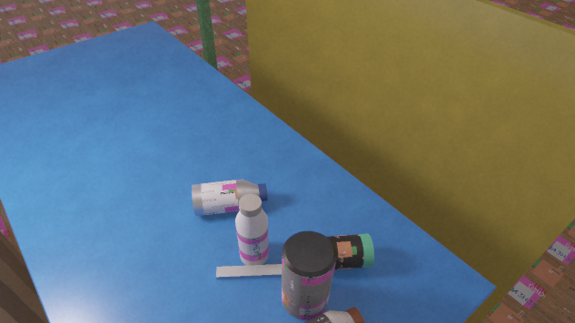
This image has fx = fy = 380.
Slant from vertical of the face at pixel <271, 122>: 90°
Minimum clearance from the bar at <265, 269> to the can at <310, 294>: 0.9 cm
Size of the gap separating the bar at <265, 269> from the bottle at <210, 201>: 9.7 cm
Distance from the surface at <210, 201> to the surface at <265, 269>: 14.3 cm
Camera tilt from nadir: 47°
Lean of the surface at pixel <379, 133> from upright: 0°
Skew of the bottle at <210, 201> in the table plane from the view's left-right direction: 10°
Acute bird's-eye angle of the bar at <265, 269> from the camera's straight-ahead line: 86°
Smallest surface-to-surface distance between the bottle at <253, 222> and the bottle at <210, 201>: 5.4 cm
